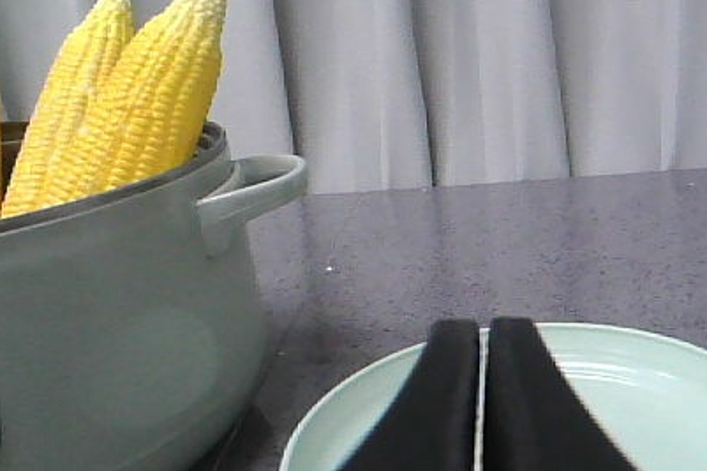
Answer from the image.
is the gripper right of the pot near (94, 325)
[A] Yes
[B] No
[A]
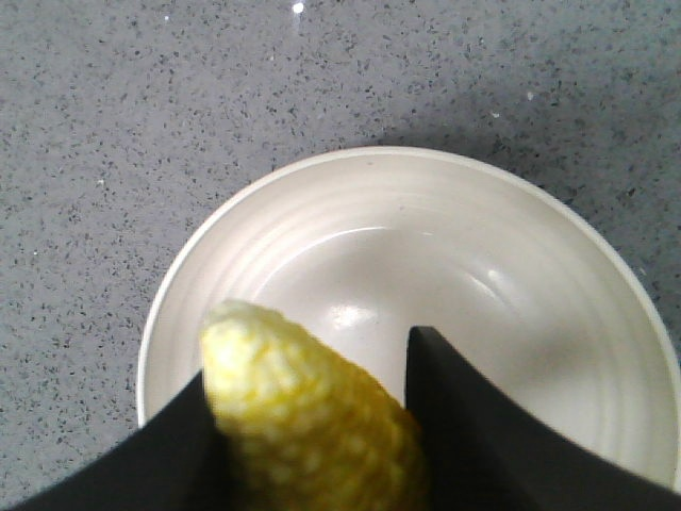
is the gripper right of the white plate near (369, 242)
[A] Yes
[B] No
[B]
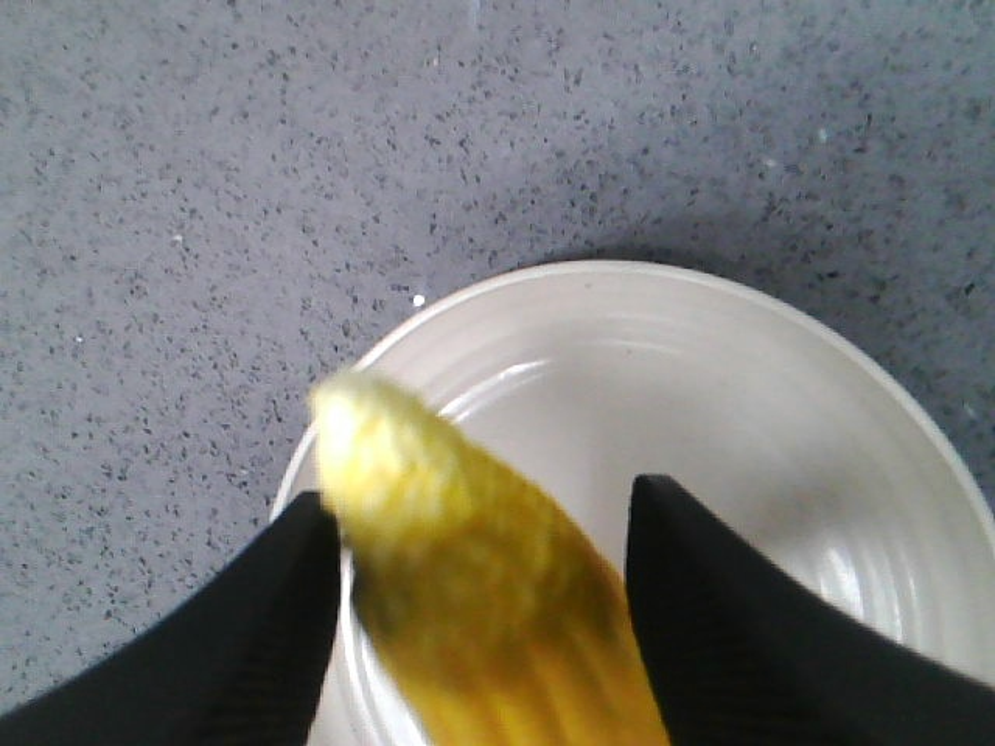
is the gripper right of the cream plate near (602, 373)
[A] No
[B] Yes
[A]
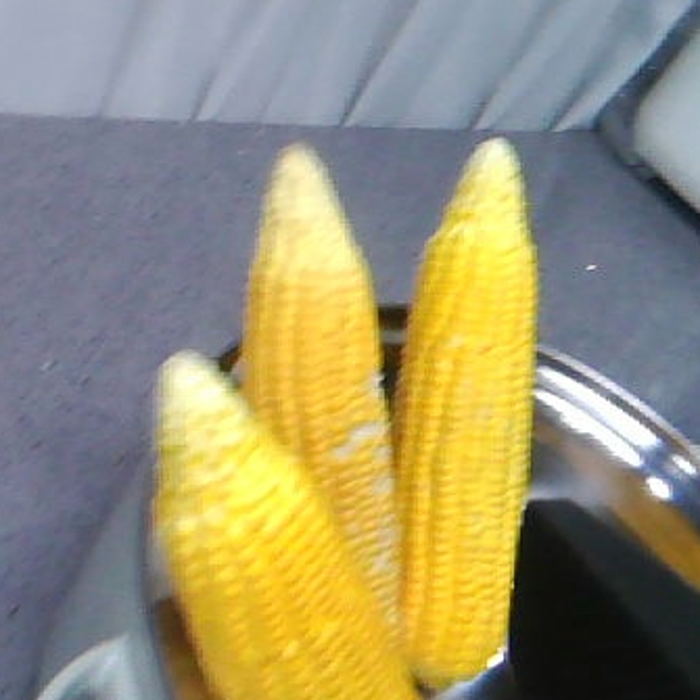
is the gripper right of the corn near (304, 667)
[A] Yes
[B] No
[B]
